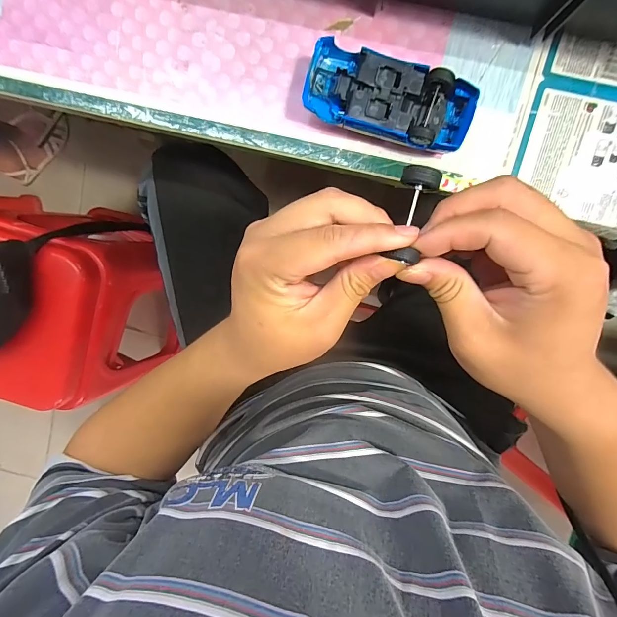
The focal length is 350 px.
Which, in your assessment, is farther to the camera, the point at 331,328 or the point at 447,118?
the point at 447,118

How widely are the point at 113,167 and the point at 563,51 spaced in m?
1.180

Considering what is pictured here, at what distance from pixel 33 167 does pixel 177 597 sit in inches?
52.08

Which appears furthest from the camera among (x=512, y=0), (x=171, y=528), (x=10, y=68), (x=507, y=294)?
(x=10, y=68)

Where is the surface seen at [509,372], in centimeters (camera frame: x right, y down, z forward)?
(10.3, 3.3, 17.7)

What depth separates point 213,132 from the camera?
31.6 cm

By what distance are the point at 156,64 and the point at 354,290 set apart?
29.2 centimetres

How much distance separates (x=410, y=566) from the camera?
8.31 inches

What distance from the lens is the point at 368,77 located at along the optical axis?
0.267m

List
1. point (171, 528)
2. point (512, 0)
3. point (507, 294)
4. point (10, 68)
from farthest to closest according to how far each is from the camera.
point (10, 68), point (512, 0), point (171, 528), point (507, 294)

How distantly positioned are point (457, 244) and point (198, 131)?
0.265 metres

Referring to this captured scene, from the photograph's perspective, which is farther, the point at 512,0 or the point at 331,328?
the point at 512,0

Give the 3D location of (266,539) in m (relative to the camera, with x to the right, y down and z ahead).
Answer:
(-0.026, 0.141, 0.211)

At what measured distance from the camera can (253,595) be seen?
7.22 inches

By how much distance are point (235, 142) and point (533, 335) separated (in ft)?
0.929

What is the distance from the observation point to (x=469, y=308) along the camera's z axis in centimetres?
18.2

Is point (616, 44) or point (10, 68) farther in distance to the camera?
point (10, 68)

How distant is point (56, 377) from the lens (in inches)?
23.46

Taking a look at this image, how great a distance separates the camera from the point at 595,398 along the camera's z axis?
0.188 metres

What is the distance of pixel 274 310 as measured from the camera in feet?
0.617

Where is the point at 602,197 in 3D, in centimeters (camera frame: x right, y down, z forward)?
(25.8, -9.7, 30.3)

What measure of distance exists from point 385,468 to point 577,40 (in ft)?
1.280

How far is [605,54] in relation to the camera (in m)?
0.290
